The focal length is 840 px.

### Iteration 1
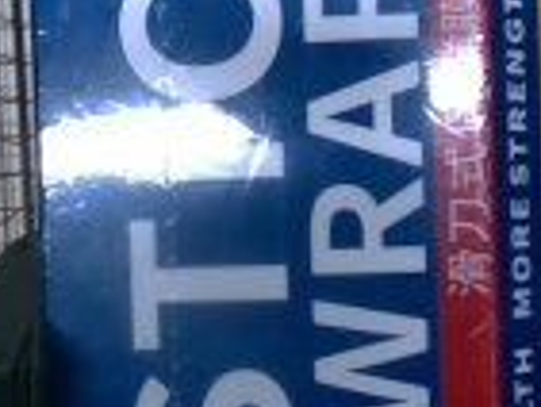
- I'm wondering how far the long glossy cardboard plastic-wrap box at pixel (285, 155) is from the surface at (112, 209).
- 1.6 centimeters
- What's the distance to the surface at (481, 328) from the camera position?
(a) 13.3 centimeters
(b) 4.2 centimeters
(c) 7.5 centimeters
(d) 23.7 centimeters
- c
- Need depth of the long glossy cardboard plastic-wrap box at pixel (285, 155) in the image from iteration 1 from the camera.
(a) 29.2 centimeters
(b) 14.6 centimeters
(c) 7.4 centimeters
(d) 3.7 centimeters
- c

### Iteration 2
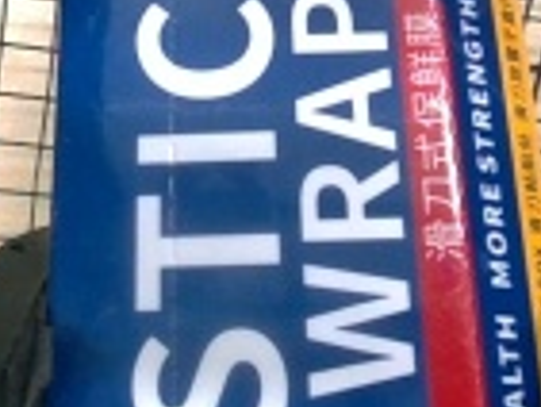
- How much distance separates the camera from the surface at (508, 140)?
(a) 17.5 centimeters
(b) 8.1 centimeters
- b
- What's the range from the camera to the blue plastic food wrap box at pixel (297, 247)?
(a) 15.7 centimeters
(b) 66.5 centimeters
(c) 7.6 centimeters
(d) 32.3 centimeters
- c
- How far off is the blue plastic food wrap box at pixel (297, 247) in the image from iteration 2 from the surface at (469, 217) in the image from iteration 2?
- 1.6 centimeters
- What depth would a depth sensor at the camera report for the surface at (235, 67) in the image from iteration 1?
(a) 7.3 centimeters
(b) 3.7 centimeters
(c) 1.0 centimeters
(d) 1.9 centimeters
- a
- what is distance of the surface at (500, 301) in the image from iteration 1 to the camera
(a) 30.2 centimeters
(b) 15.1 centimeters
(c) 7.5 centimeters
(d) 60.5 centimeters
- c
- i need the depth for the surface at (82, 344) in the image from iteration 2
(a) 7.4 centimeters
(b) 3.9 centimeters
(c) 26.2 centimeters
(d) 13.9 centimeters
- a
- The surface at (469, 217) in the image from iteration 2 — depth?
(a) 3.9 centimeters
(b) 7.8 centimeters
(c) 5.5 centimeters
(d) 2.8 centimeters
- b
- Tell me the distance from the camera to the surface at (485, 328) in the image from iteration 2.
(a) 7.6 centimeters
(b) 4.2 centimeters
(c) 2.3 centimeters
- a
